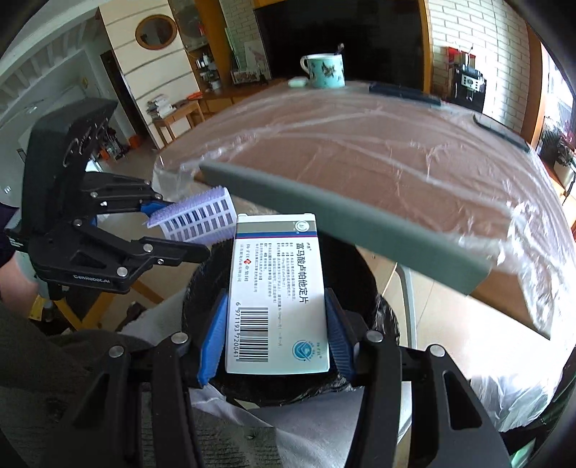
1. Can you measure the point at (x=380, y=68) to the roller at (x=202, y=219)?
Around 1.564m.
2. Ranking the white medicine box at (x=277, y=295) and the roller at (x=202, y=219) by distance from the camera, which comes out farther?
The roller.
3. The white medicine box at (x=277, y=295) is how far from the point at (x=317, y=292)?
Around 0.021m.
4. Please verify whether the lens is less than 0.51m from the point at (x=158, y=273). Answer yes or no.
No.
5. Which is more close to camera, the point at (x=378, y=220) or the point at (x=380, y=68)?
The point at (x=378, y=220).
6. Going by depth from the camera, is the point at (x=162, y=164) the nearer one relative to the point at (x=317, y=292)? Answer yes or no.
No.
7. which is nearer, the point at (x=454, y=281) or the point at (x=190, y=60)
The point at (x=454, y=281).
